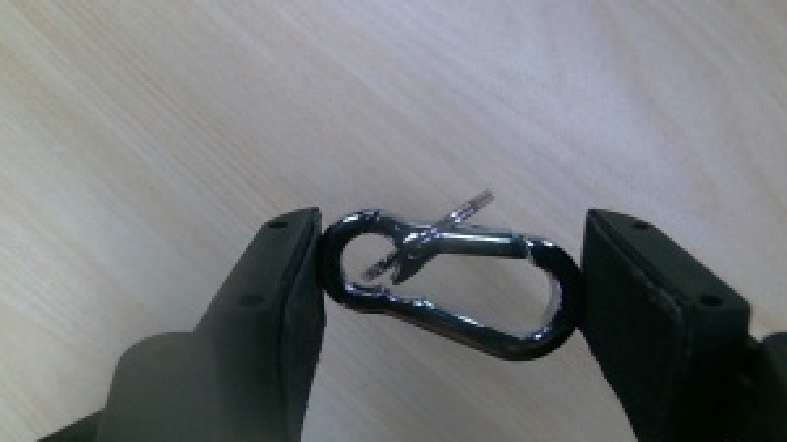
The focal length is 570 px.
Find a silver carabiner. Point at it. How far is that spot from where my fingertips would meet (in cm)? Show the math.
Where the fingertips would meet: pixel (446, 252), depth ≈ 11.2 cm
Silver carabiner: pixel (443, 239), depth ≈ 9.4 cm
Forward = object depth - fingertip depth = 9.4 - 11.2 = -1.8 cm
Right of the fingertips ≈ -0.2 cm
Down from the fingertips ≈ -0.3 cm
Total distance = sqrt(forward^2 + right^2 + down^2) = sqrt((-1.8)^2 + (-0.2)^2 + (-0.3)^2) = 1.8 cm
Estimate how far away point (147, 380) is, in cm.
6.3
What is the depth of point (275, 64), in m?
0.161
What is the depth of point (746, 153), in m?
0.156
